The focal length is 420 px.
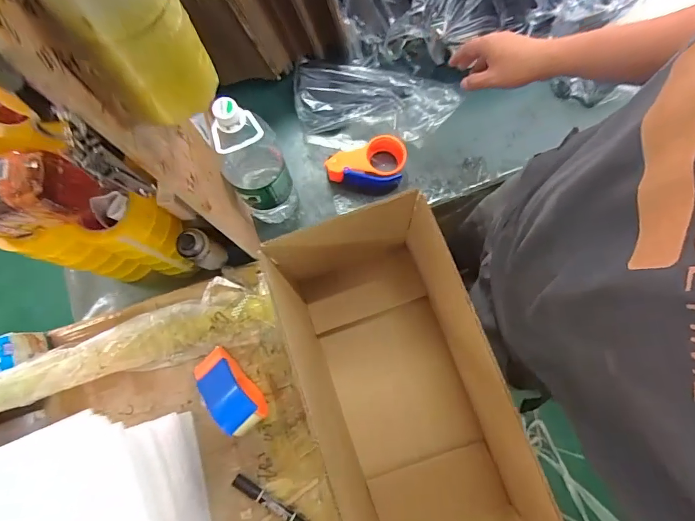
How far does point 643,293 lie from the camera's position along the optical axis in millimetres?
242

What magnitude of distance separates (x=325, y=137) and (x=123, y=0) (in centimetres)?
63.8

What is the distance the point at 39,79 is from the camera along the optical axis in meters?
0.26

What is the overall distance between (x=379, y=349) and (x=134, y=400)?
465 mm

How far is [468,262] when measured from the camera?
83.4 cm

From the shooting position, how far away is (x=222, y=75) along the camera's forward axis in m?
0.95

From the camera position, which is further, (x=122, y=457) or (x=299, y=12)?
(x=299, y=12)

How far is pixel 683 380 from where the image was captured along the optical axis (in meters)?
0.22

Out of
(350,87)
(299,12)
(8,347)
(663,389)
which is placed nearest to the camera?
(663,389)

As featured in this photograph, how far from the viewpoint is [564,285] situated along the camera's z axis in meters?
0.32

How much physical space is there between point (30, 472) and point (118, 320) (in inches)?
9.68

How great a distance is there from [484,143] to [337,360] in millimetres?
550

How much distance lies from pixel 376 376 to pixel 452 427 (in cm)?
18.1

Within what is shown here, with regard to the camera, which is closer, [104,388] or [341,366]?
[104,388]

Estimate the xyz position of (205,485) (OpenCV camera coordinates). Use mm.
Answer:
(-226, 358, 665)

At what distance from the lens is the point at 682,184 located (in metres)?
0.23

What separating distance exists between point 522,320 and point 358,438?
0.52 m

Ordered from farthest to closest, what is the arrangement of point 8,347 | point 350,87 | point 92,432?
point 350,87 → point 8,347 → point 92,432

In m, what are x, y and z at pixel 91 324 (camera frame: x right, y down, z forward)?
(-0.428, 0.107, 0.700)

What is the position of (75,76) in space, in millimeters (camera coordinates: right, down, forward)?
(-193, -131, 296)

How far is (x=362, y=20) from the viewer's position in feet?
2.82

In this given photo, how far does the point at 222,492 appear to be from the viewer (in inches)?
26.05

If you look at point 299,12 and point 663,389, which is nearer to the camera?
point 663,389
